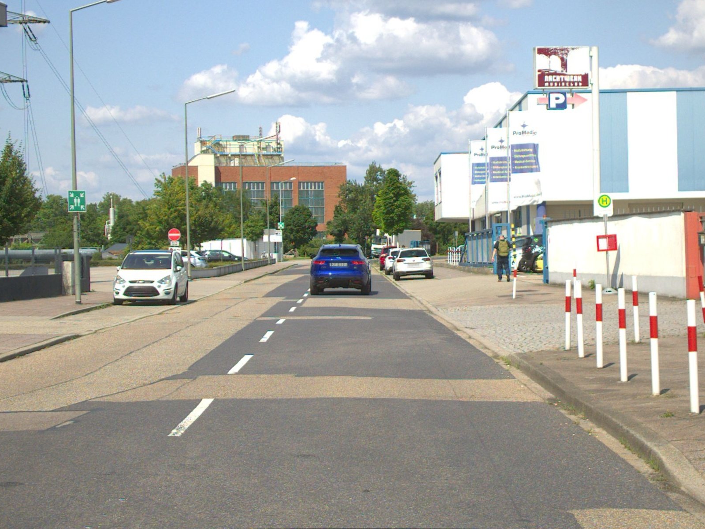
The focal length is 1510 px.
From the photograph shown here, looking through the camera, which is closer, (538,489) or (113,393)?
(538,489)

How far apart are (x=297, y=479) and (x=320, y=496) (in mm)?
670

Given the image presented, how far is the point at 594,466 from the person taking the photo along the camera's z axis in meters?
11.2

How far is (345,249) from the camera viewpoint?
1891 inches

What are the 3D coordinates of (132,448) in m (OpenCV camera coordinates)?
(-1.79, 1.48, 12.28)

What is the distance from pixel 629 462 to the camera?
11.5 m

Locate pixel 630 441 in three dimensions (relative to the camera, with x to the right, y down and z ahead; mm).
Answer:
(2179, 1371, 11822)

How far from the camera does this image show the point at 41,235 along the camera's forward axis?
5089 cm

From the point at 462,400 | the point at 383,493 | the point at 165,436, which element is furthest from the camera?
the point at 462,400

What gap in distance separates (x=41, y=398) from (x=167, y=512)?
8.24 metres

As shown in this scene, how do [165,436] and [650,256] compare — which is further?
[650,256]

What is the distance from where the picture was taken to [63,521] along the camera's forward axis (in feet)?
29.2

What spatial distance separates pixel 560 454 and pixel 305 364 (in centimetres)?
952

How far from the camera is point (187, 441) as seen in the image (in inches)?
497

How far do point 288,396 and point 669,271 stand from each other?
2228 centimetres

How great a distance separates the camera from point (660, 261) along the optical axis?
37.9 m

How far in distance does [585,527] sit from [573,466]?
8.21 ft

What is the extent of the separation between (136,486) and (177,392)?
280 inches

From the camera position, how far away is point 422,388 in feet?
58.4

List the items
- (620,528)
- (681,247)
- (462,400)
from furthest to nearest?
1. (681,247)
2. (462,400)
3. (620,528)

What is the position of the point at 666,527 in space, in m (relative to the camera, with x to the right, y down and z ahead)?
(1.85, 1.53, 8.88)

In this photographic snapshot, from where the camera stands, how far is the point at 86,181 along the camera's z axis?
4239cm

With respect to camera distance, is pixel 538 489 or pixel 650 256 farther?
pixel 650 256
